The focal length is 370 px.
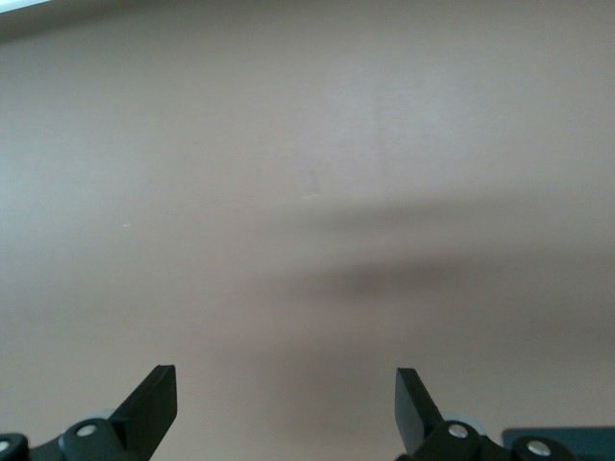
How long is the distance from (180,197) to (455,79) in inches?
14.90

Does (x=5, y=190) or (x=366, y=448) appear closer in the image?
(x=366, y=448)

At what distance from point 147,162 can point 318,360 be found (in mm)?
366

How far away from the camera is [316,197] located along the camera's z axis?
0.477m

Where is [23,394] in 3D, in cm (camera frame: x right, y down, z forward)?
(-51.3, 28.5, 66.1)

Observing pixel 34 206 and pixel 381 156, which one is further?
pixel 34 206

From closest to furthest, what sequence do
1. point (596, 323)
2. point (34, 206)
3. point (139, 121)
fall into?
1. point (596, 323)
2. point (139, 121)
3. point (34, 206)

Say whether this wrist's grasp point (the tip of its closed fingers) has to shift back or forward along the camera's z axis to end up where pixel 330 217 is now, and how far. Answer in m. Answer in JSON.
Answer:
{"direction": "forward", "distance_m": 0.314}

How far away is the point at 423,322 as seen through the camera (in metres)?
0.481

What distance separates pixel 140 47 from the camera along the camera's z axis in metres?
0.484

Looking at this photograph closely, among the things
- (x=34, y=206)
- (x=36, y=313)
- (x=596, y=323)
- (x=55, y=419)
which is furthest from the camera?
(x=55, y=419)

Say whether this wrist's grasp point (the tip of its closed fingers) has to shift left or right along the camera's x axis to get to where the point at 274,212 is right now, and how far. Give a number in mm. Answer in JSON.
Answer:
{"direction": "left", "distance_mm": 37}

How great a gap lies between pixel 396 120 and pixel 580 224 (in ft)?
0.787

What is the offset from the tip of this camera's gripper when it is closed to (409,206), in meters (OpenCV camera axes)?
(0.131, -0.097, 0.290)

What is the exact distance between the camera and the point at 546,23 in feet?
1.267

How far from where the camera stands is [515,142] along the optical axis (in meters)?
0.415

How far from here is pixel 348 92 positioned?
442 mm

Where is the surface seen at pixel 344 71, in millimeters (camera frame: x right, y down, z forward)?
(40, -193, 438)

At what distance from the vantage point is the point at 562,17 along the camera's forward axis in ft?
1.254

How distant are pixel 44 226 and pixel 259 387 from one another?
0.417 metres

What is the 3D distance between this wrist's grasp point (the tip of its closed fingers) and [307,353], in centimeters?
37.6

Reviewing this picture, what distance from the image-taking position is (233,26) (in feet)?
1.487

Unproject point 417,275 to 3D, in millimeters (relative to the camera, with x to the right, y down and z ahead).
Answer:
(135, 51, 470)

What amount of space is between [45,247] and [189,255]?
25.2 centimetres

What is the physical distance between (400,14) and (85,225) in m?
0.520

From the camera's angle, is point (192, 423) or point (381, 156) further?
point (192, 423)

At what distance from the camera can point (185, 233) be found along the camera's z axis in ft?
1.729
